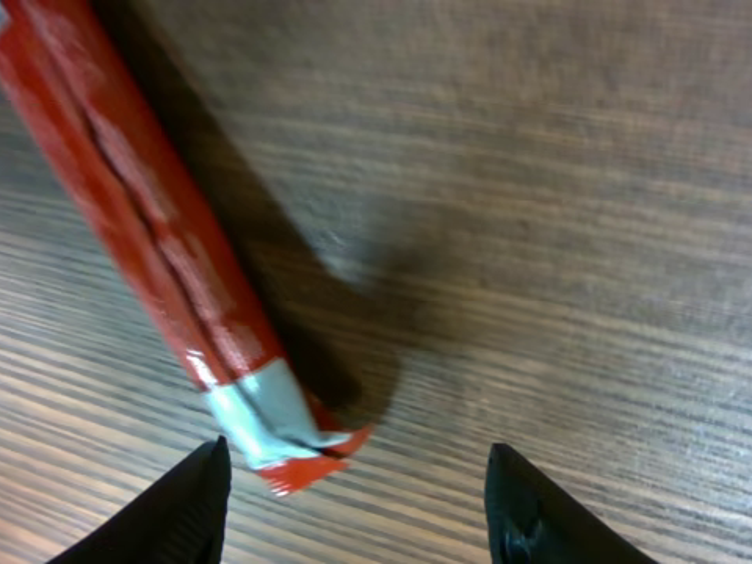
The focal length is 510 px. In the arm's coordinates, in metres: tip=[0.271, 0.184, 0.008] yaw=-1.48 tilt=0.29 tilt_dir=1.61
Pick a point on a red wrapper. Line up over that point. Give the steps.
Red wrapper: at (43, 44)
Where the gripper would land: (383, 401)
Error right in the image ≈ -0.062 m
Error up in the image ≈ 0.073 m
Image right, in the arm's axes = (cos(yaw), sin(yaw)) = (cos(-1.48), sin(-1.48)) = (0.091, -0.996)
Image up, in the arm's axes = (-sin(yaw), cos(yaw)) = (0.996, 0.091)
Move = error right * image right + error up * image up = -0.062 * (0.091, -0.996) + 0.073 * (0.996, 0.091) = (0.067, 0.068) m
New position = tip + move = (0.271, 0.184) + (0.067, 0.068) = (0.338, 0.252) m
Distance to move = sqrt(0.067^2 + 0.068^2) = 0.095 m
Lined up to begin with (within 0.02 m)? 0.095 >= 0.02, so no
